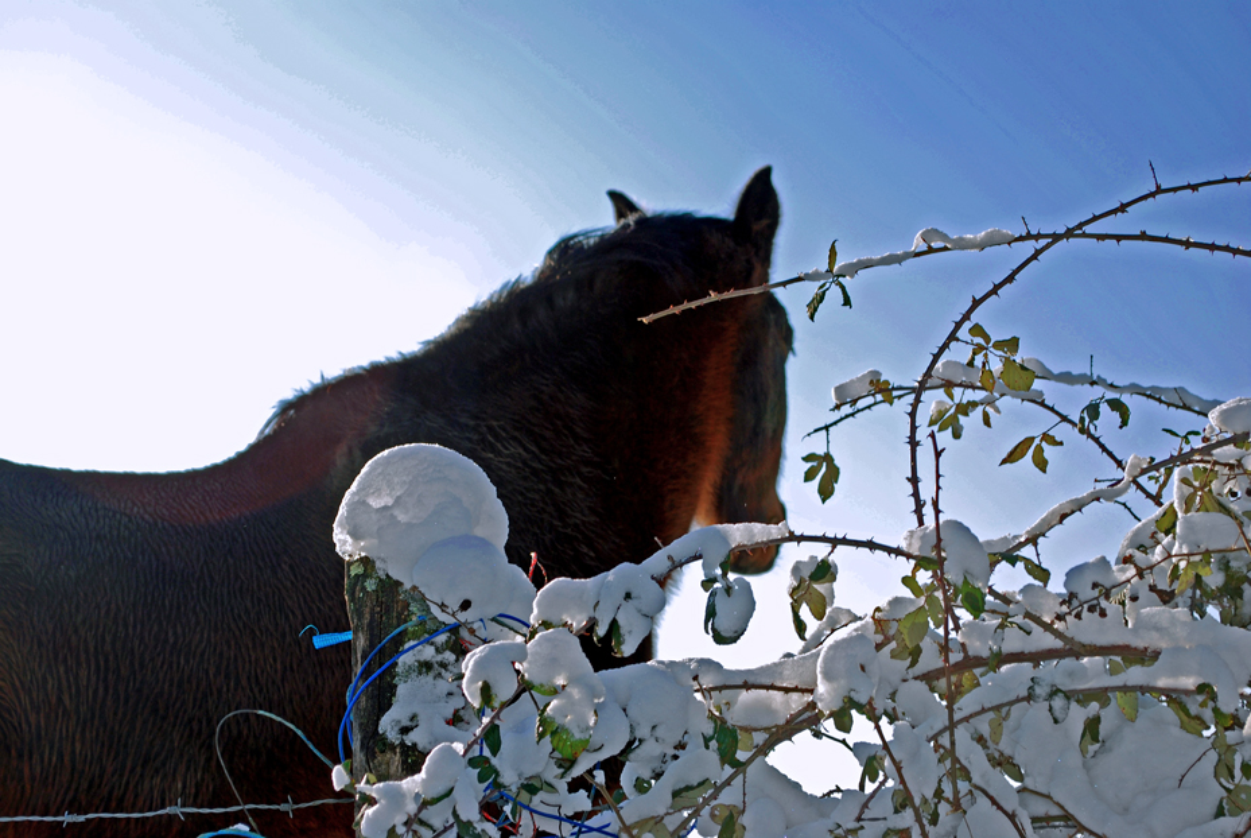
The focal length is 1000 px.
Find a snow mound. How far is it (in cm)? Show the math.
Location: (416, 507)
Edge pixels: (334, 527), (494, 489)
Size in pixels = √((494 - 334)² + (527 - 489)²) = 164 px
Real size ≈ 17.0 cm
Distance from the camera = focal length × real size / size in pixels = 1000 × 17.0 / 164 = 103.7 cm
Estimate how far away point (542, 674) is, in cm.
85.6
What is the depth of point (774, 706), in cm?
102.6
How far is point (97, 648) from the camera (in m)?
1.515
